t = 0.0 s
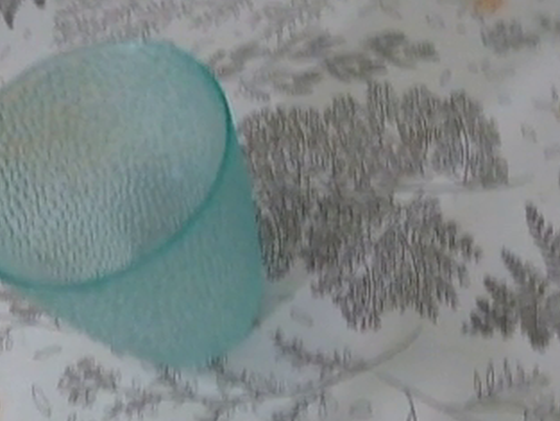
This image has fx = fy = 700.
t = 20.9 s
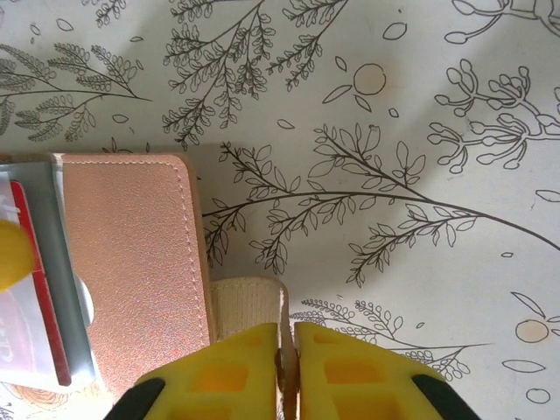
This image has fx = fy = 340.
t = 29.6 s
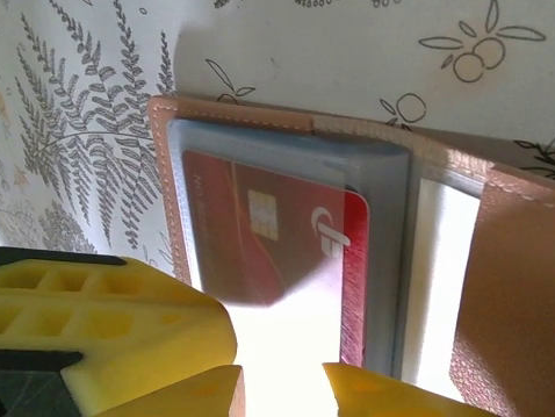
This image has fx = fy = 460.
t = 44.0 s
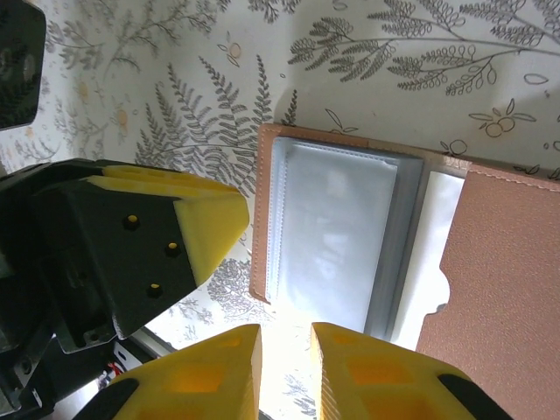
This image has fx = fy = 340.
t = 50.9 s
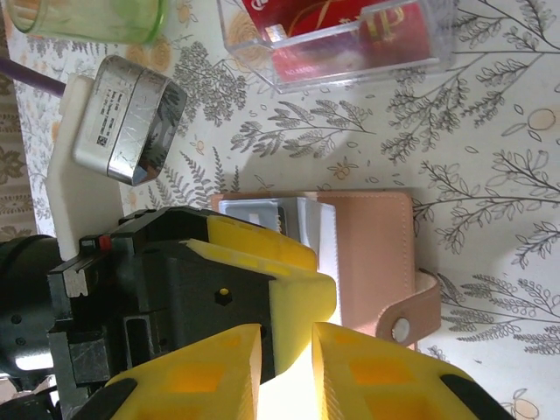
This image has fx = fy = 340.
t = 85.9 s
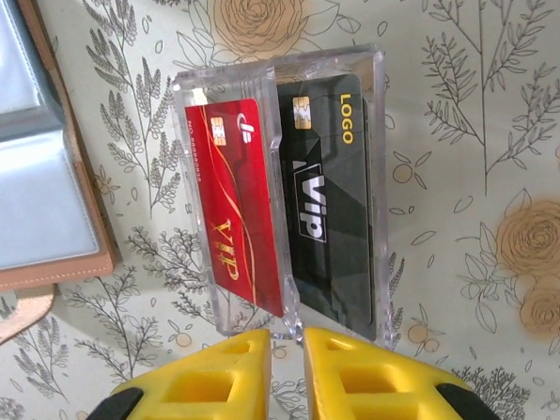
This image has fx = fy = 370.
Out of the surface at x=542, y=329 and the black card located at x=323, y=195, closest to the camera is the black card located at x=323, y=195.
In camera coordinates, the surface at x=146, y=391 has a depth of 63 mm.
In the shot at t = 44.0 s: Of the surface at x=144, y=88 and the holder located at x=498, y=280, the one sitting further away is the surface at x=144, y=88.
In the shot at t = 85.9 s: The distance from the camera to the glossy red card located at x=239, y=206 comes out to 148 mm.
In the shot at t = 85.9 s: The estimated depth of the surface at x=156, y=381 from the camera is 66 mm.
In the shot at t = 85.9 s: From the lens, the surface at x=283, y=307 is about 144 mm away.
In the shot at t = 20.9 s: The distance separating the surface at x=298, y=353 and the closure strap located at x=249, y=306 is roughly 48 mm.
